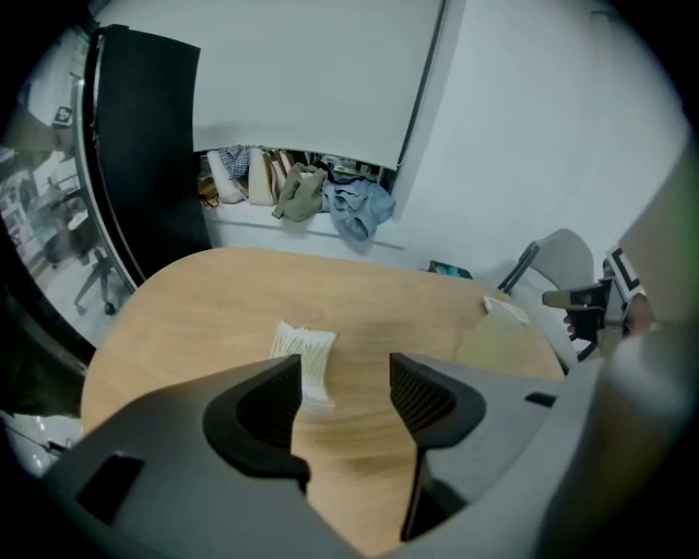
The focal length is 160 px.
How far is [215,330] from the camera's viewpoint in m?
0.185

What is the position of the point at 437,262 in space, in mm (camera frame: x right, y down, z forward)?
(474, -74, 830)

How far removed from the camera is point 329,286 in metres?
0.296

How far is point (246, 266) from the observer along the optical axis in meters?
0.281

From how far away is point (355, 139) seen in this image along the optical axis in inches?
25.60

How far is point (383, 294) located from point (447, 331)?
14.2 cm

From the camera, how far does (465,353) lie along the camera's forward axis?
212mm

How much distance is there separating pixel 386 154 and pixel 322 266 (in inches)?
28.71

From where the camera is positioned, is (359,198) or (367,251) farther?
(367,251)

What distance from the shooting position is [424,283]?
1.217 feet

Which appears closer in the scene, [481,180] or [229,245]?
[481,180]

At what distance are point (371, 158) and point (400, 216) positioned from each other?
1.076 feet

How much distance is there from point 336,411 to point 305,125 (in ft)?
3.200

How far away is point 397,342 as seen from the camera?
0.241 m

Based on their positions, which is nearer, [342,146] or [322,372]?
[322,372]

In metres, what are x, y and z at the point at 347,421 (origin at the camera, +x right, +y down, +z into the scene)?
(-0.002, 0.162, 0.148)

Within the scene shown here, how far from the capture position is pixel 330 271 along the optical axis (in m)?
0.326
